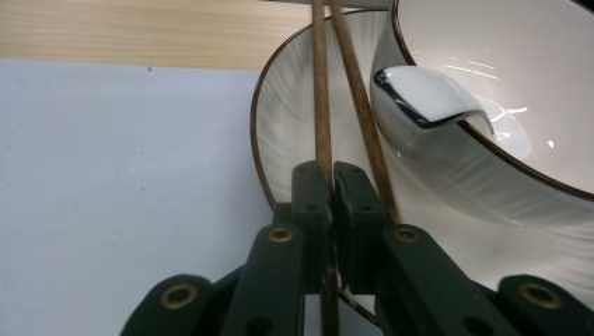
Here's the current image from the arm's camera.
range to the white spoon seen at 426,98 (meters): 0.063
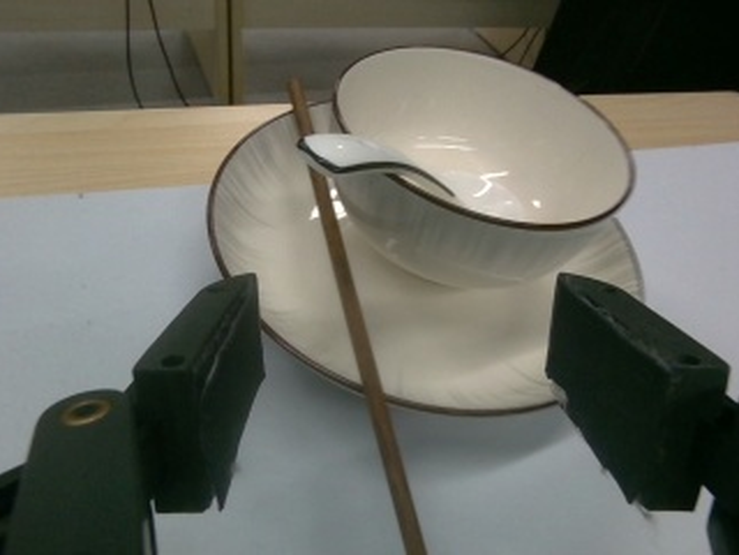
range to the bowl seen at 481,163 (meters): 0.228
